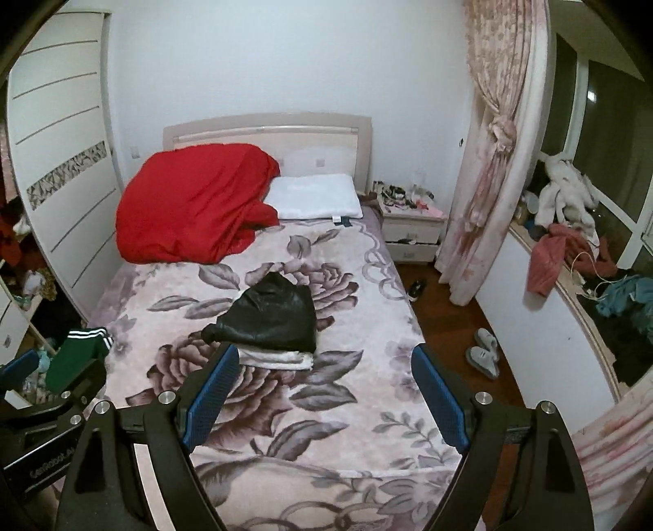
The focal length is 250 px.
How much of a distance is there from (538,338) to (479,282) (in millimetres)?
669

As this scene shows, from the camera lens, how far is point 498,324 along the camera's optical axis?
1365 millimetres

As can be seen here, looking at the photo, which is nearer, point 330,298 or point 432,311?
point 330,298

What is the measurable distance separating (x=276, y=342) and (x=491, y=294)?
4.806ft

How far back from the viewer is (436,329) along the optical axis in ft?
5.632

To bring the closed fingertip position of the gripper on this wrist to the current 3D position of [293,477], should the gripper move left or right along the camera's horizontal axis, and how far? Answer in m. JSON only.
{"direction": "left", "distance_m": 0.093}

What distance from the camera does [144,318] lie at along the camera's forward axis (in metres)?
0.836

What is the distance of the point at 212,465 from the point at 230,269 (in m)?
0.861

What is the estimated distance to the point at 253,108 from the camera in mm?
1336

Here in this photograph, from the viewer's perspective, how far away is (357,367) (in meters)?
0.865

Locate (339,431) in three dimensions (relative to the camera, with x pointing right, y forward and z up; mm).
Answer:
(40, 670, -464)

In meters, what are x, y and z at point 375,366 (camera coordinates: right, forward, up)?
(0.180, 0.876, -0.316)

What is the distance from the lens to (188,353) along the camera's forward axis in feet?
2.549

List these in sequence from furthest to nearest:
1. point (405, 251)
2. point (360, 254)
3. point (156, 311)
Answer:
1. point (405, 251)
2. point (360, 254)
3. point (156, 311)

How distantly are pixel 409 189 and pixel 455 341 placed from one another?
1.243m

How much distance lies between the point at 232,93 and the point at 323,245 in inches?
47.51

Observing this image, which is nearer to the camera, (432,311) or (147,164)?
(147,164)

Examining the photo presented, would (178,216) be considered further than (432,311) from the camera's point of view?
No

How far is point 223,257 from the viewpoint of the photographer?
118.0 centimetres

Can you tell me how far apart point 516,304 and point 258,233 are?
161.0cm

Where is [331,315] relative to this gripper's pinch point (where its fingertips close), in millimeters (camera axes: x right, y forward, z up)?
(17, 901, -111)

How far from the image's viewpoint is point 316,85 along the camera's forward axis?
1.276m

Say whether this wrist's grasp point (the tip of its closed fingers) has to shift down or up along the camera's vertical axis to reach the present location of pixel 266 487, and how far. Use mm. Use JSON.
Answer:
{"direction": "down", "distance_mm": 528}

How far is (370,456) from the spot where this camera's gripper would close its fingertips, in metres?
0.705

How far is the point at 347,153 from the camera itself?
162.5 cm

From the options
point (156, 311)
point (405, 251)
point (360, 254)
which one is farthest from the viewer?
point (405, 251)

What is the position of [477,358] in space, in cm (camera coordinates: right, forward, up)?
(104.2, 145.1, -53.9)
